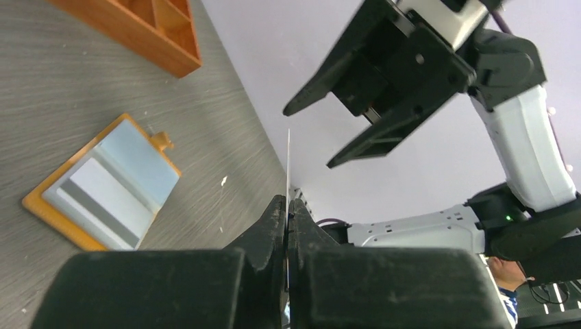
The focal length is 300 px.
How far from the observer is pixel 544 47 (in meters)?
0.578

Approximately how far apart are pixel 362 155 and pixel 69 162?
0.266 meters

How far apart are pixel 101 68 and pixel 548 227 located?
0.587m

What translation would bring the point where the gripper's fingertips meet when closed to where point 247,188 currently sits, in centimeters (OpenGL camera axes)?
(-7.9, -2.3, -41.5)

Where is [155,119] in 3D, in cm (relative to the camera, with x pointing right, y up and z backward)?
(-18.3, 6.4, -40.1)

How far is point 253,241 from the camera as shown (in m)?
0.086

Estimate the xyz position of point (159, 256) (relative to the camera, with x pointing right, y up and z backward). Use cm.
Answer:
(-1.5, -1.0, -3.3)

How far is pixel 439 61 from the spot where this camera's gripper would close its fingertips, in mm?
166

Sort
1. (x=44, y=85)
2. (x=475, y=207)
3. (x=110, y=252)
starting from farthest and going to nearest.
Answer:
(x=475, y=207)
(x=44, y=85)
(x=110, y=252)

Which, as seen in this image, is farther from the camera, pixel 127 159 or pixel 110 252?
pixel 127 159

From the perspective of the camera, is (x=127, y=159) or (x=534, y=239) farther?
(x=534, y=239)

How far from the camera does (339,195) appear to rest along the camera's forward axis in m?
0.808

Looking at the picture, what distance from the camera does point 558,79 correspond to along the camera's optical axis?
589 mm

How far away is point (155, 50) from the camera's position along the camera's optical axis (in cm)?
41.6

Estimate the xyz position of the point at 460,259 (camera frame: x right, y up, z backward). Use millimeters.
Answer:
(19, -10, -33)

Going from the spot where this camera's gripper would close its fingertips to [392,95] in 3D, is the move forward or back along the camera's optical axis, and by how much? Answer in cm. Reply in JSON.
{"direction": "forward", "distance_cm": 10.9}

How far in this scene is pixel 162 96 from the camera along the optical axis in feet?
1.414

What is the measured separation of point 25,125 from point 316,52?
0.575m

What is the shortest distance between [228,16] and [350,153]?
61.0 centimetres

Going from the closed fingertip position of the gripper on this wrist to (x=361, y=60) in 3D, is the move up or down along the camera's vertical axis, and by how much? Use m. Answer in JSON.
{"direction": "up", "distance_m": 0.111}

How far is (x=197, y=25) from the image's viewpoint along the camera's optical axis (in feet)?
2.047

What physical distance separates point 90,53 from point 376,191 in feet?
2.189

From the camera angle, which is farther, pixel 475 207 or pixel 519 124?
pixel 475 207

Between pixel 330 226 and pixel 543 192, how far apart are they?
0.296 meters

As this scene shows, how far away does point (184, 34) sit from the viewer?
19.10 inches

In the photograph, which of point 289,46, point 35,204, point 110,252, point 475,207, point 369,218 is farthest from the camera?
point 369,218

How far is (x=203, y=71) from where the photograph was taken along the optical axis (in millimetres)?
573
